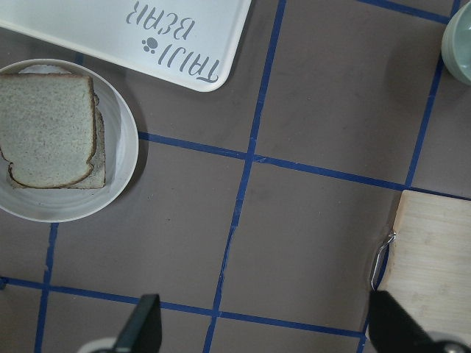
Find the left/right offset of the plate at (49, 205) relative to the tips of the gripper. Tell me briefly. About 262 mm to the left, I think.
Looking at this photo, what's the depth of the plate at (49, 205)? Tell me briefly. The depth is 450 mm.
